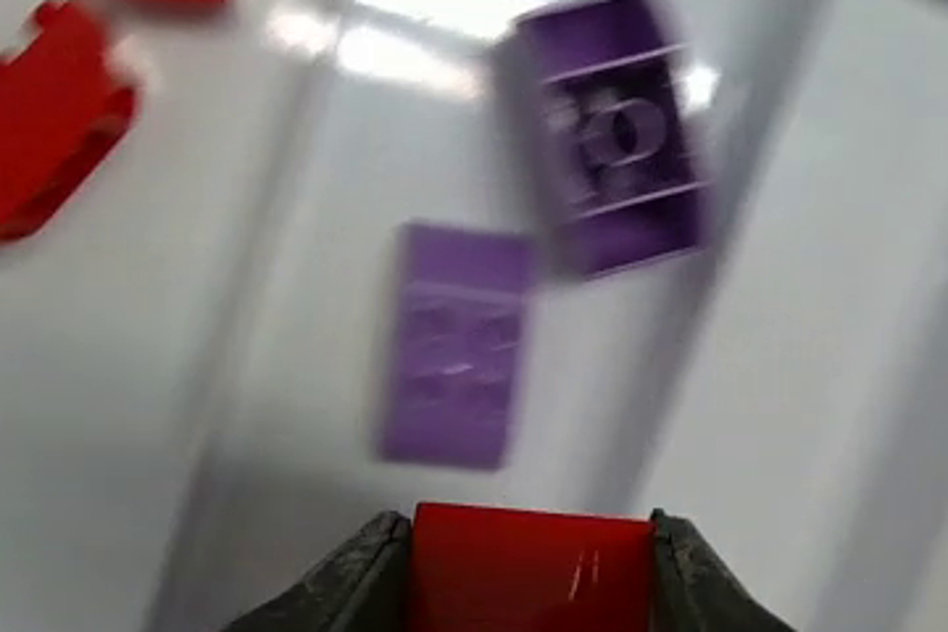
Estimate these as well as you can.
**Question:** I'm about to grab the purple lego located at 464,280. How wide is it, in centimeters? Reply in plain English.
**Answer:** The width of the purple lego located at 464,280 is 3.1 cm.

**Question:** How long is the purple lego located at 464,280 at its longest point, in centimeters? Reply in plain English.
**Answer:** The longest visible dimension of the purple lego located at 464,280 is 5.8 cm.

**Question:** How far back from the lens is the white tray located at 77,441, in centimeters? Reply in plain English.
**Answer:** The camera depth at the white tray located at 77,441 is 25.8 cm.

